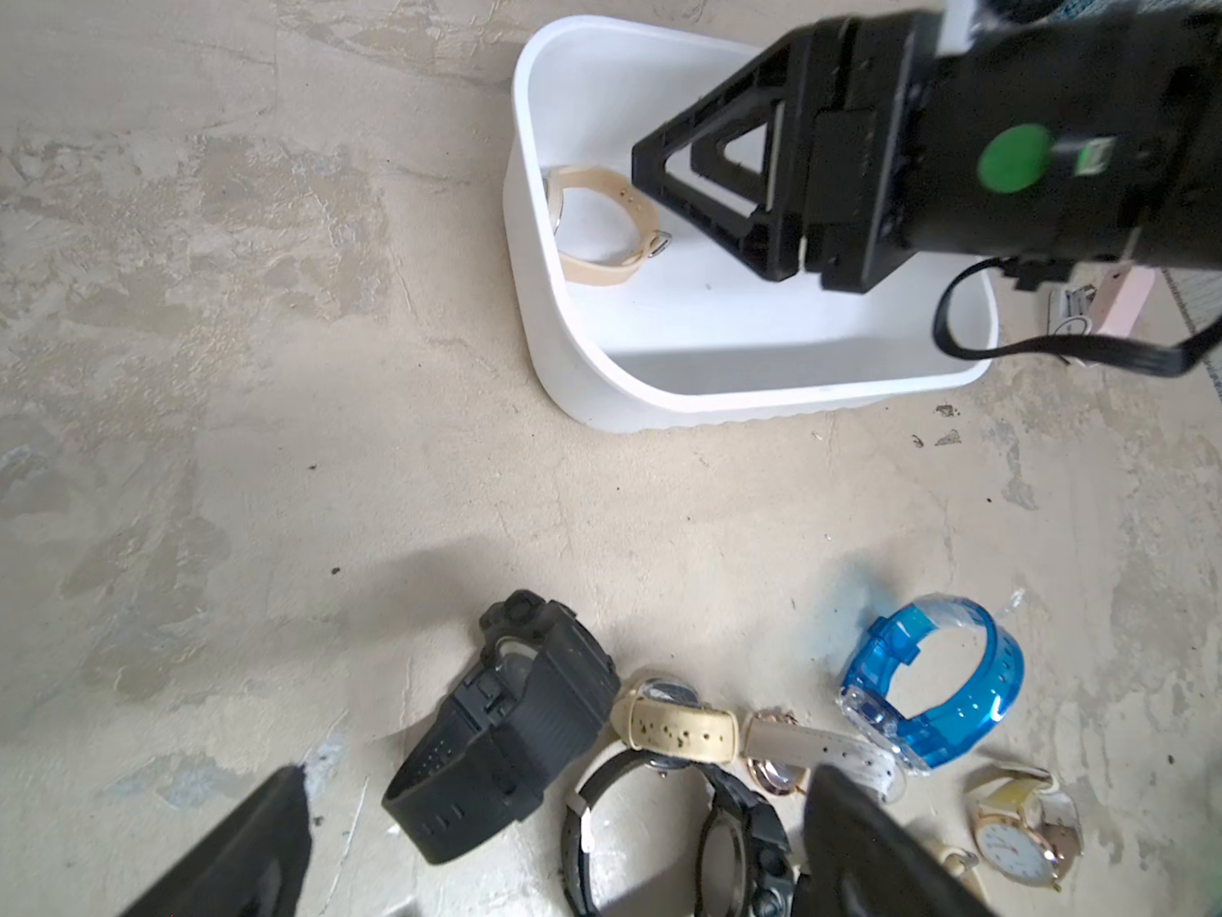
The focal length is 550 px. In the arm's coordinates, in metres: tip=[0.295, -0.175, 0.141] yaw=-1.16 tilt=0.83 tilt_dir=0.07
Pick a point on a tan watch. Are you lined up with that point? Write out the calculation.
Tan watch: pixel (595, 227)
Where the gripper would land if lowered straight down: (489, 744)
Error right in the picture ≈ 0.061 m
Error up in the picture ≈ 0.215 m
Picture right, in the arm's axes = (cos(yaw), sin(yaw)) = (cos(-1.16), sin(-1.16)) = (0.399, -0.917)
Picture up, in the arm's axes = (-sin(yaw), cos(yaw)) = (0.917, 0.399)
Move = error right * picture right + error up * picture up = 0.061 * (0.399, -0.917) + 0.215 * (0.917, 0.399) = (0.221, 0.030) m
New position = tip + move = (0.295, -0.175) + (0.221, 0.030) = (0.516, -0.145) m
Distance to move = sqrt(0.221^2 + 0.030^2) = 0.223 m
Lined up (within 0.02 m)? 0.223 >= 0.02, so no
